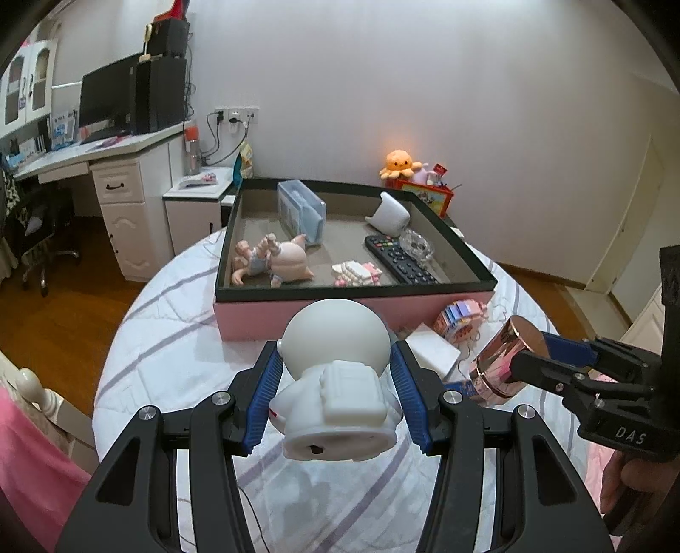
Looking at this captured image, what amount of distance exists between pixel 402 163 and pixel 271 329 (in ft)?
3.869

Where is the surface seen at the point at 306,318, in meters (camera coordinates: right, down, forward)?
(-0.011, 0.015, 0.101)

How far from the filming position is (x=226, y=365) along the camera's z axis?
189mm

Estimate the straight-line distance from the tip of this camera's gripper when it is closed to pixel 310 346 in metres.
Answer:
0.040

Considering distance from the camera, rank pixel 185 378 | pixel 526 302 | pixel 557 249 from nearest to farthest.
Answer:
1. pixel 185 378
2. pixel 526 302
3. pixel 557 249

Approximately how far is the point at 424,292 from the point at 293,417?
18.0 centimetres

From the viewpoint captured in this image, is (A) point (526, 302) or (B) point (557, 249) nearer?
(A) point (526, 302)

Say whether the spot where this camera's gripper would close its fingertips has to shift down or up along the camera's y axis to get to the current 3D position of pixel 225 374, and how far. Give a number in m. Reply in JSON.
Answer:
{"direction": "down", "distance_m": 0.039}

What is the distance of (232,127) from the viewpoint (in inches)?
44.42

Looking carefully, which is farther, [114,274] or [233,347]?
[114,274]

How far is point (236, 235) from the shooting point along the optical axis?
28.9cm

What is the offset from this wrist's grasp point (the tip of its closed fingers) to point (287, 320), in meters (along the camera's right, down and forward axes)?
(-0.037, -0.002, 0.075)

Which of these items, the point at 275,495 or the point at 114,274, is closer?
the point at 275,495

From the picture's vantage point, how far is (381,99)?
1.082 metres

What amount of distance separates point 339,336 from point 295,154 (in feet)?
4.499

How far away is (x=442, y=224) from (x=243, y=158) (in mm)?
1072

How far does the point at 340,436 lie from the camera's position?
0.066 m

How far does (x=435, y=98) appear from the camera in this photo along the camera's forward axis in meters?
1.061

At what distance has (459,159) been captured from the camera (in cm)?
128.0

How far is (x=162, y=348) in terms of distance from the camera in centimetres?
18.3

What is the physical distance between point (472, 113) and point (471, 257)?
4.442 feet

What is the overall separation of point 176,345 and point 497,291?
15.67 inches

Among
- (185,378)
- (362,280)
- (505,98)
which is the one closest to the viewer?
(185,378)

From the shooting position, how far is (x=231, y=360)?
193 mm

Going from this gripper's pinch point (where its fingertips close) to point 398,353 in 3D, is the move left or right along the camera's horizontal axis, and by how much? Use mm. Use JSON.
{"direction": "right", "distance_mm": 28}

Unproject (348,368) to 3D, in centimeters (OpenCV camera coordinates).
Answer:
(0.5, 2.9, 8.1)

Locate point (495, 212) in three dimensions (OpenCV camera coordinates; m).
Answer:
(1.098, -0.454, 1.491)
